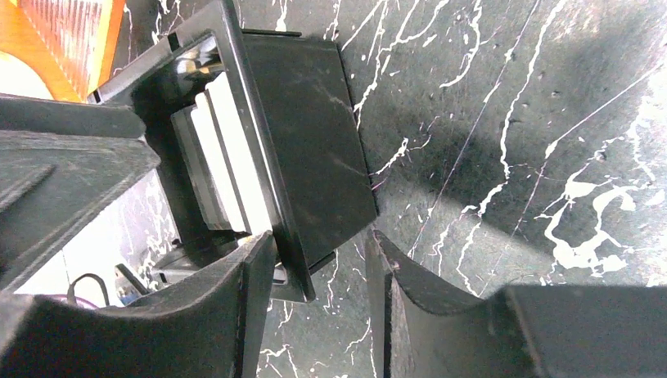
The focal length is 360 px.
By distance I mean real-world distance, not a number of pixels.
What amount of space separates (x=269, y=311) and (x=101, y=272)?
40.1cm

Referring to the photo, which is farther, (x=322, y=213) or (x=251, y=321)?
(x=322, y=213)

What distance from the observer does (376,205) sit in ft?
0.672

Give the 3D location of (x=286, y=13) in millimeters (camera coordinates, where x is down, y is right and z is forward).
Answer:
(-100, -27, 204)

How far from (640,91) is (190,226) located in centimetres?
25.8

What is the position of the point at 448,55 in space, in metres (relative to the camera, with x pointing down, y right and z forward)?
(-0.060, 0.051, 0.159)

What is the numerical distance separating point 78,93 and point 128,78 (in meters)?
0.259

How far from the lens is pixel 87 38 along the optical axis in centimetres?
32.4

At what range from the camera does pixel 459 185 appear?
172mm

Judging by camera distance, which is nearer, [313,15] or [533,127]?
[533,127]

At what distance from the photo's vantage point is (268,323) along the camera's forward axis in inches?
12.21

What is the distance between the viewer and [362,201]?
0.192 m

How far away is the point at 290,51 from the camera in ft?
0.530

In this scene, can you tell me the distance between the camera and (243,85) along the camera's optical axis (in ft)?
0.429

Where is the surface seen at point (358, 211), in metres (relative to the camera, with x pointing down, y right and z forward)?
(0.012, 0.013, 0.189)

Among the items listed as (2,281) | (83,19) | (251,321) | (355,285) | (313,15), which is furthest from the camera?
(83,19)

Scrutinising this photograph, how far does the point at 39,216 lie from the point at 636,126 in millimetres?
223

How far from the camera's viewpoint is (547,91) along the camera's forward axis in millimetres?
140

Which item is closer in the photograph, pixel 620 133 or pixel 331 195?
pixel 620 133

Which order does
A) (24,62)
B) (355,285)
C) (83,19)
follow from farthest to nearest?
(24,62) > (83,19) > (355,285)

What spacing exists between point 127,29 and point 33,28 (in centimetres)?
16.5

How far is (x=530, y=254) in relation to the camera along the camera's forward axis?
16.1 centimetres

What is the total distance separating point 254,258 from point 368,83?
0.116 meters
